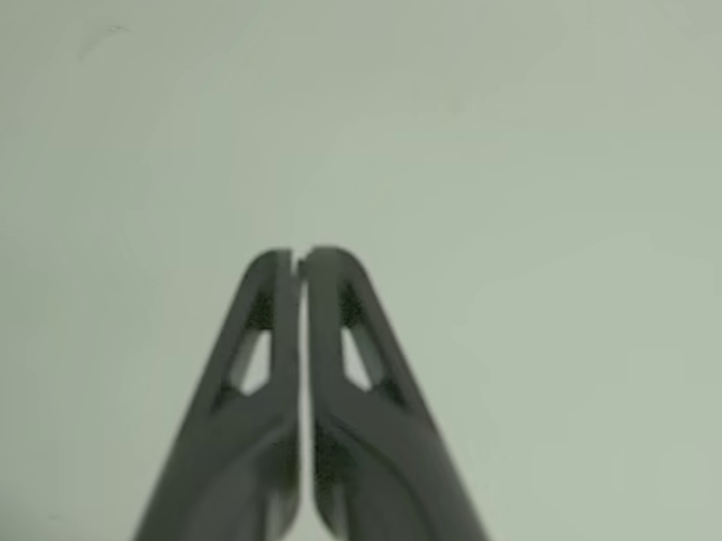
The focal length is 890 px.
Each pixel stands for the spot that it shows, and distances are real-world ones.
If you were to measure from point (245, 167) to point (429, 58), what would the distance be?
0.153m

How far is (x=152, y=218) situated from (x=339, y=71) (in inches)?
7.13

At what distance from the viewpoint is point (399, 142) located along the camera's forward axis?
638 millimetres

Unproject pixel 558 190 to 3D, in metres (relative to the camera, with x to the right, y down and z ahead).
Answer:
(0.146, -0.060, 0.669)

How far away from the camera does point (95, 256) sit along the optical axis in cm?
67.3

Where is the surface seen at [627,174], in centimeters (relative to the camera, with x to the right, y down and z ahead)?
(19.4, -7.2, 66.4)

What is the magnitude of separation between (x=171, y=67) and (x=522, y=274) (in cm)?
31.3

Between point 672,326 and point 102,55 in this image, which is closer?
point 102,55

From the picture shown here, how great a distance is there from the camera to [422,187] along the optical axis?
0.660 metres

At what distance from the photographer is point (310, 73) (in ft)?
1.981

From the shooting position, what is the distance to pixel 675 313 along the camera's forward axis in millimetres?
737

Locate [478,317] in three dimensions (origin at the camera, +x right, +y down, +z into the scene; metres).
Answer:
(0.094, 0.037, 0.726)

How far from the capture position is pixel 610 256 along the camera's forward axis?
703 mm

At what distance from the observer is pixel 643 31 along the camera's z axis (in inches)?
23.85

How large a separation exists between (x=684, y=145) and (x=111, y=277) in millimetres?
442

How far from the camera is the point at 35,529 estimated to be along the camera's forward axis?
0.833 metres

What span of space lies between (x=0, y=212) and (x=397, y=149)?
0.302 m

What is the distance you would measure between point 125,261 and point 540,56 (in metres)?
0.342

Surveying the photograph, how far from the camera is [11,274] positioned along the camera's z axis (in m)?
0.678
